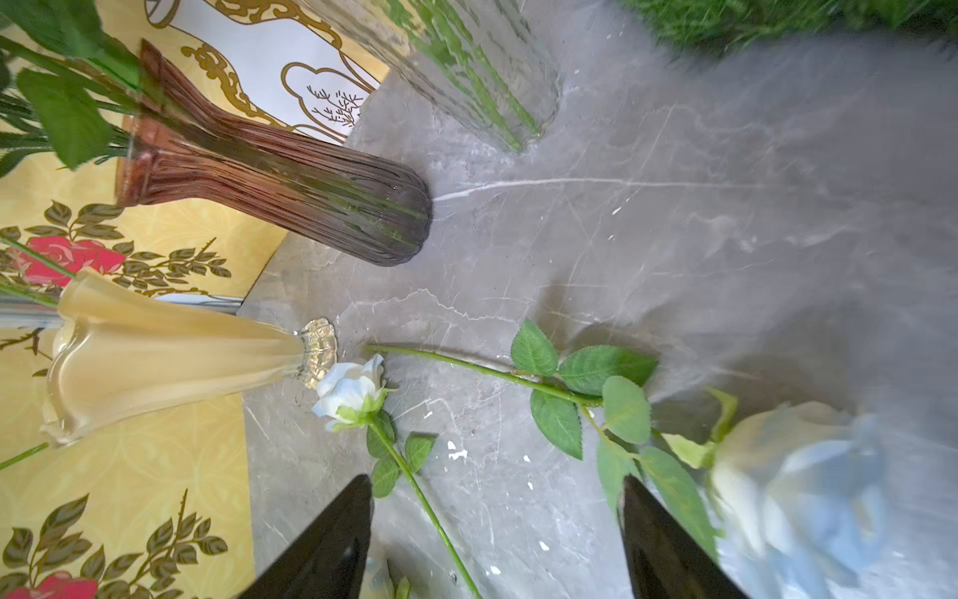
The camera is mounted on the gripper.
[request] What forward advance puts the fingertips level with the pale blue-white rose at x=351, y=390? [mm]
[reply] 202
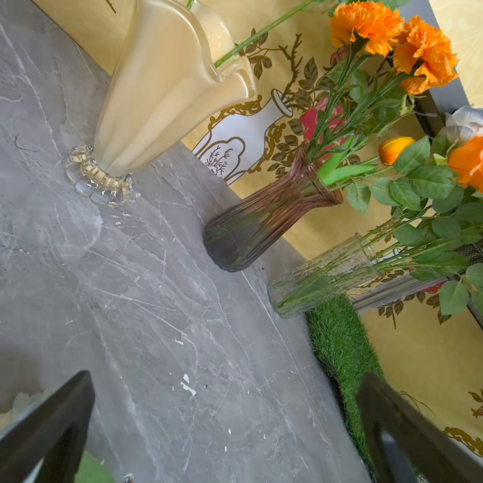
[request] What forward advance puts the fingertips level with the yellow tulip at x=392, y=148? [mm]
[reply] 319
